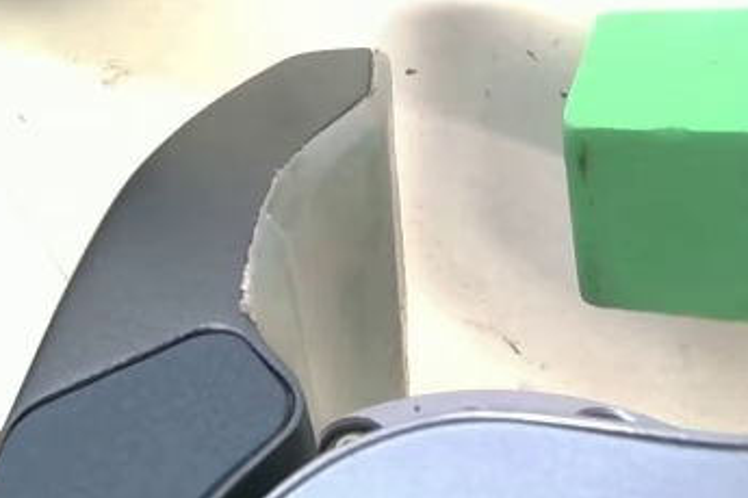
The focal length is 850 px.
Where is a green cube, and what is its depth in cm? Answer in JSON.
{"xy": [701, 169], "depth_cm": 12.8}
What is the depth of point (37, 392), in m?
0.072
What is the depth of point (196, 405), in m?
0.068
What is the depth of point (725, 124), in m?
0.125
